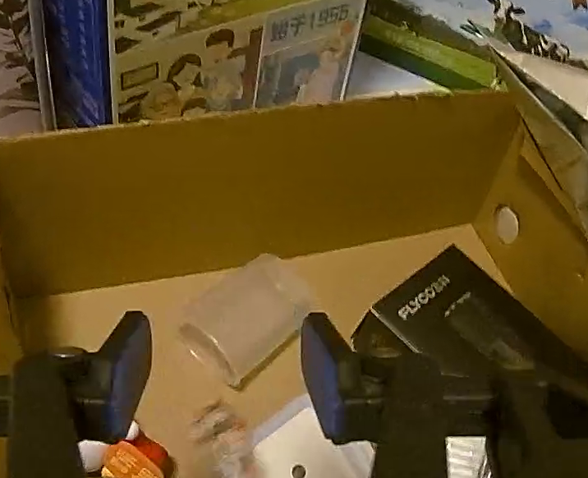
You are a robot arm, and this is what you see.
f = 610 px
the spot at column 310, row 37 camera range - 424 millimeters
est. distance the spot at column 286, row 127 to the spot at column 62, row 209 - 125 millimeters
the spot at column 62, row 209/the spot at column 36, row 471 farther from lens - the spot at column 62, row 209
